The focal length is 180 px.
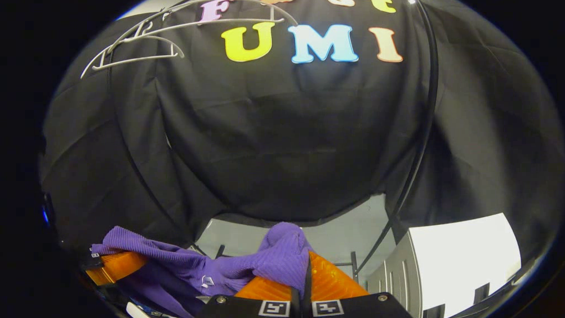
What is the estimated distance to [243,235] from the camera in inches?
42.75

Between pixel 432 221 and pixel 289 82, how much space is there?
4.099ft

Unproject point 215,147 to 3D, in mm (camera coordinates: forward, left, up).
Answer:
(1143, 450, 94)

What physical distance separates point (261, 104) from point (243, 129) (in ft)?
0.693

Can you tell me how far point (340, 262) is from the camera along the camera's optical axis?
0.824m

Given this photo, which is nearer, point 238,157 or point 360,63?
point 360,63

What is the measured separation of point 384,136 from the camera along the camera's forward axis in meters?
1.038

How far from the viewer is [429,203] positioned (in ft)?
2.520

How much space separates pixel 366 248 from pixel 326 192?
0.546 meters

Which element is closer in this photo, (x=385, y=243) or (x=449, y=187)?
(x=449, y=187)

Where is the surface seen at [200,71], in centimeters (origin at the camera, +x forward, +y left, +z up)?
(94.6, 54.0, 64.5)

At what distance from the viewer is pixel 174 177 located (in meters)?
1.086

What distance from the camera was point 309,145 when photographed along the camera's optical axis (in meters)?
1.088

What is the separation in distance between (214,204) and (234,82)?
3.455 feet

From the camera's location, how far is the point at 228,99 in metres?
1.011

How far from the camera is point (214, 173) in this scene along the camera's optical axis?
123.2 cm

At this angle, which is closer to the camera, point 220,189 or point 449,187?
point 449,187
